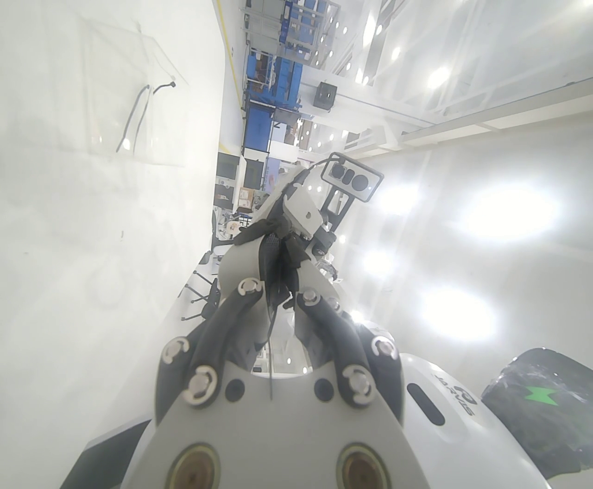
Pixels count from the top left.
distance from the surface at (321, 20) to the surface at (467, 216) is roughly 4.62 metres
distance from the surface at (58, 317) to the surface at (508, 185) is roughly 4.83 metres
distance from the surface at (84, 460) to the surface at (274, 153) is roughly 6.42 metres
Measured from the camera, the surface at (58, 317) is 0.16 metres away.
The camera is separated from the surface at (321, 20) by 4.02 metres.
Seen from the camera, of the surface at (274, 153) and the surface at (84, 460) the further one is the surface at (274, 153).
